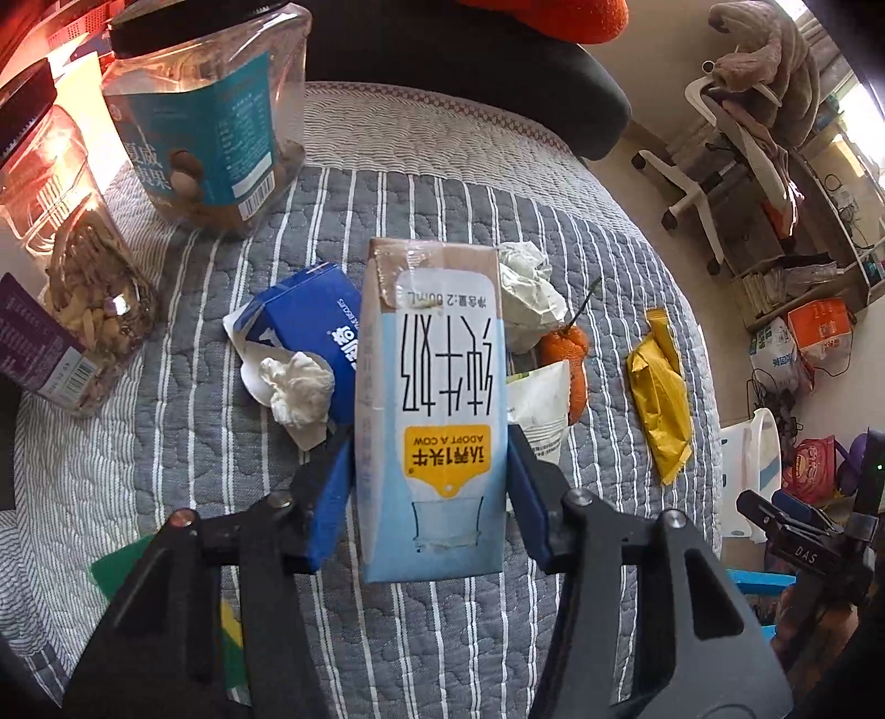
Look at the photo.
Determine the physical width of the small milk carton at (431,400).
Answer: roughly 0.047 meters
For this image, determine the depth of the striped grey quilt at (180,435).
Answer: 0.141 meters, roughly.
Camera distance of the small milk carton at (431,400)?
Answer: That's 0.101 meters.
